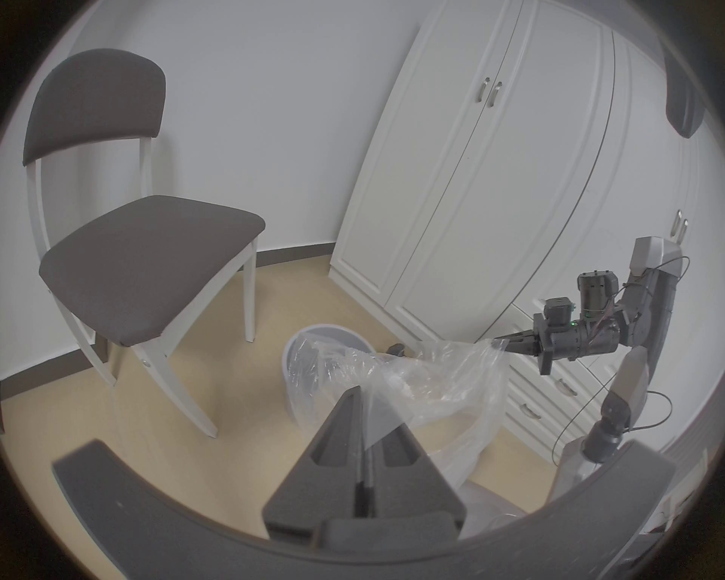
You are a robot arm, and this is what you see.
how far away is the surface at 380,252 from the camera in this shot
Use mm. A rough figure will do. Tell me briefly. Maybe 849 millimeters.
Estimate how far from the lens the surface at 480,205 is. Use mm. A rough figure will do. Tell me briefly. Roughly 552 millimeters from the viewpoint.
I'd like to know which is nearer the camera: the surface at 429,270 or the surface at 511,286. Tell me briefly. Going with the surface at 511,286.
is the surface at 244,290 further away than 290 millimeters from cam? Yep
